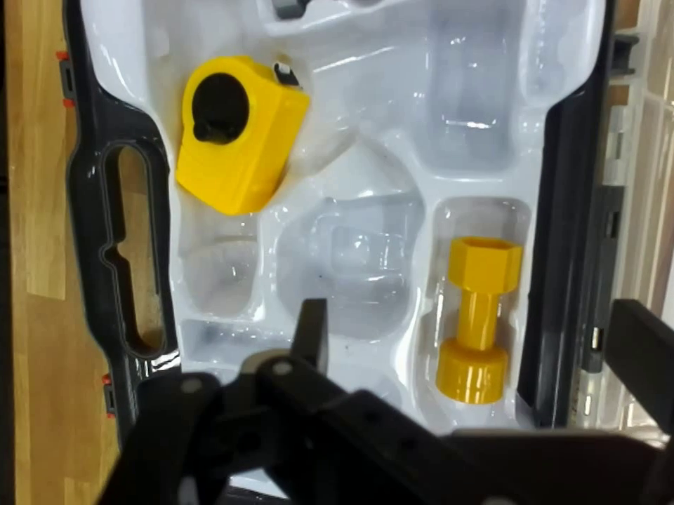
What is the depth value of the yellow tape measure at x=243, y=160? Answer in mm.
217 millimeters
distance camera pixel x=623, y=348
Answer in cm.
15 centimeters
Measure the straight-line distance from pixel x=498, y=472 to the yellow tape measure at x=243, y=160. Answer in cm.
17 centimeters
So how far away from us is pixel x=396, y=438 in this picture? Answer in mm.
85 millimeters
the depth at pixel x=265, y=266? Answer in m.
0.23 meters
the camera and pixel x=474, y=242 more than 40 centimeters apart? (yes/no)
no
